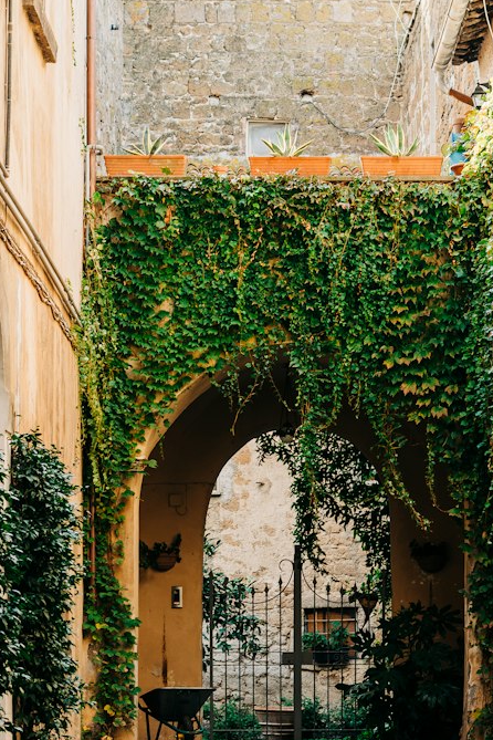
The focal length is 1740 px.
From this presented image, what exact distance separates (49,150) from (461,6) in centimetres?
537

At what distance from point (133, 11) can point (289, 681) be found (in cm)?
975

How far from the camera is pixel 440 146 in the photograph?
65.8 ft

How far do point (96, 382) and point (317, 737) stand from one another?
23.9 feet

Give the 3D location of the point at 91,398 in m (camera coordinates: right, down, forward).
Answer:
(-1.36, 0.25, 15.29)

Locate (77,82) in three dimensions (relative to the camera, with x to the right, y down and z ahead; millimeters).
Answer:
(-1482, -2531, 15440)

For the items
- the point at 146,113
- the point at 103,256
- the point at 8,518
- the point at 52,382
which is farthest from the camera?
the point at 146,113

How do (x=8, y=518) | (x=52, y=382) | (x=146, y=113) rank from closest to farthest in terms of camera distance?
(x=8, y=518), (x=52, y=382), (x=146, y=113)

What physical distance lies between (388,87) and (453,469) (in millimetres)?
10542

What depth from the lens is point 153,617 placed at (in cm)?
1922

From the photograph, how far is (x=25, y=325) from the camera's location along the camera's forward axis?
1161cm

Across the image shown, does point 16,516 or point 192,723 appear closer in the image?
point 16,516

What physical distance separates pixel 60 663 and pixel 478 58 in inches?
374

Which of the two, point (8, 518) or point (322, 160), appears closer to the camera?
point (8, 518)

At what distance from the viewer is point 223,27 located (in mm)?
24990

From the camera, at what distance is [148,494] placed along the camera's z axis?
64.7ft

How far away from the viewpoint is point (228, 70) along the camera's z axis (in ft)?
81.9

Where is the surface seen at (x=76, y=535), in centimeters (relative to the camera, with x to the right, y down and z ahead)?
(-110, 107, 1132)

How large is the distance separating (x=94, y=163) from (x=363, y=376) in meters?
3.12

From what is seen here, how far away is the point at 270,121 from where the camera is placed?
82.3ft

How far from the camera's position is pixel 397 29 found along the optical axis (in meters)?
25.0

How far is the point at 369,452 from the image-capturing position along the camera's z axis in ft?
62.4

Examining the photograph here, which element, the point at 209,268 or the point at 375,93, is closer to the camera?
the point at 209,268
